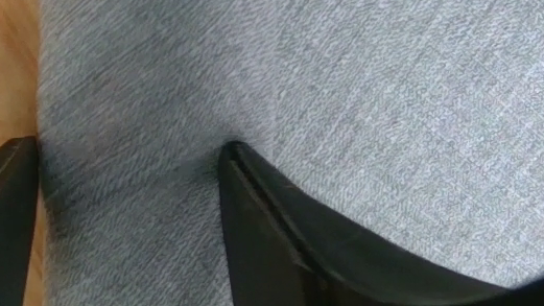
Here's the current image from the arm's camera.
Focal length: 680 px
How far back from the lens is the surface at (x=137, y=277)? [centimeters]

About 14.9 cm

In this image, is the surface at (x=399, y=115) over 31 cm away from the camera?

No

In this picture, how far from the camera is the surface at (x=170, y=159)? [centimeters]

About 14.3 cm

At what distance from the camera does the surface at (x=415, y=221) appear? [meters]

About 0.198 m

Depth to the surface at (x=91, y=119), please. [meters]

About 0.136 m

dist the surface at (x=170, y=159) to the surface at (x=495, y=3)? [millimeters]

About 100 mm

